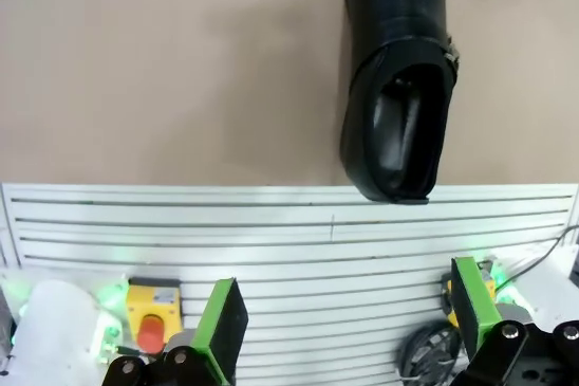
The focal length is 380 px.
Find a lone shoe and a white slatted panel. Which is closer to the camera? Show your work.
Lone shoe: pixel (396, 67), depth ≈ 24.1 cm
White slatted panel: pixel (263, 236), depth ≈ 50.9 cm
Compare the depths: 24.1 < 50.9
Closer: lone shoe
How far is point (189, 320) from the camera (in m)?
0.520
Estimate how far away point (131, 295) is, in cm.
43.8
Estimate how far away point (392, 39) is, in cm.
24.5
